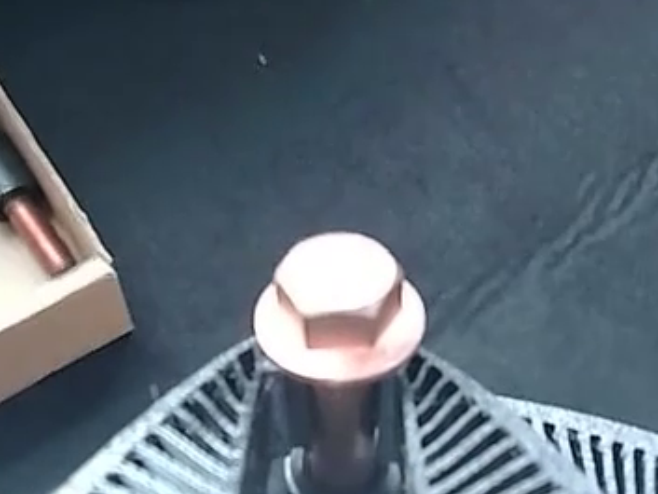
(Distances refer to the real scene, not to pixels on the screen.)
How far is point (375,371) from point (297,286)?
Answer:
1.5 centimetres
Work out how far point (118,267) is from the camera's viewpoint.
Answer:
30.8 centimetres
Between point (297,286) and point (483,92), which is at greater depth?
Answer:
point (483,92)
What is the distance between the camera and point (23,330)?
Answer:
26.5 centimetres
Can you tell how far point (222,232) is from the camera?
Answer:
31.4 centimetres
